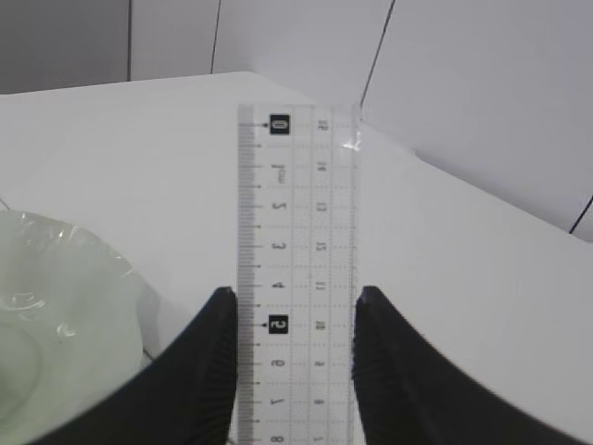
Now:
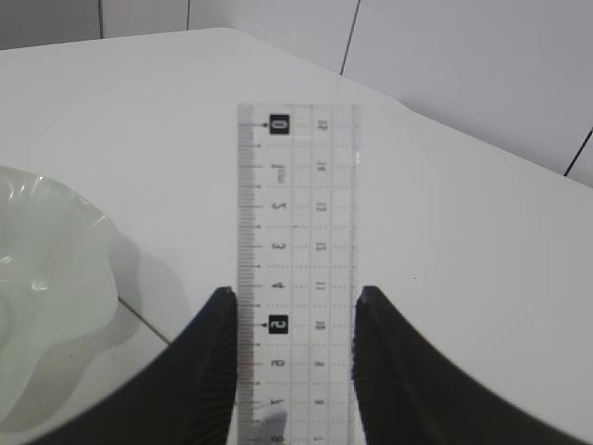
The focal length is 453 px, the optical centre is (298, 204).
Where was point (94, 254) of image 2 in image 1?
[121, 306]
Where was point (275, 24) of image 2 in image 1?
[294, 72]
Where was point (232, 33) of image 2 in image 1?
[253, 78]
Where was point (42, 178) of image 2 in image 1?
[77, 228]
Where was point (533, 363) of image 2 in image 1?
hidden
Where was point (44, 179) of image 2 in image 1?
[79, 229]
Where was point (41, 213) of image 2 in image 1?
[74, 262]
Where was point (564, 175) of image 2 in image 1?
[569, 232]
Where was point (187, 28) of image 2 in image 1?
[211, 72]
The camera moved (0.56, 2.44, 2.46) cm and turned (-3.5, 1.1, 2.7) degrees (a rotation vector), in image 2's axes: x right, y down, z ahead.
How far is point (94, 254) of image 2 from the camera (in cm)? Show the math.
Match in image 1: (121, 306)
Lens distortion: small
Without the rotation = (121, 306) rotated by (3.5, -1.1, -2.7) degrees = (118, 286)
Parallax in y = 286 - 254 = 32 px
Pixels from centre = 286 - 204 = 82 px
Depth = (focal length * move down - pixels from centre * move ahead) / parallax = (453 * 2.44 - 82 * 2.46) / 32 = (1105.32 - 201.72) / 32 = 903.6 / 32 = 28.2 cm
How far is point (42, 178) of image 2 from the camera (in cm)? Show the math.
Match in image 1: (77, 228)
Lens distortion: small
Without the rotation = (77, 228) rotated by (3.5, -1.1, -2.7) degrees = (67, 211)
Parallax in y = 211 - 178 = 33 px
Pixels from centre = 211 - 204 = 7 px
Depth = (focal length * move down - pixels from centre * move ahead) / parallax = (453 * 2.44 - 7 * 2.46) / 33 = (1105.32 - 17.22) / 33 = 1088.1 / 33 = 33.0 cm
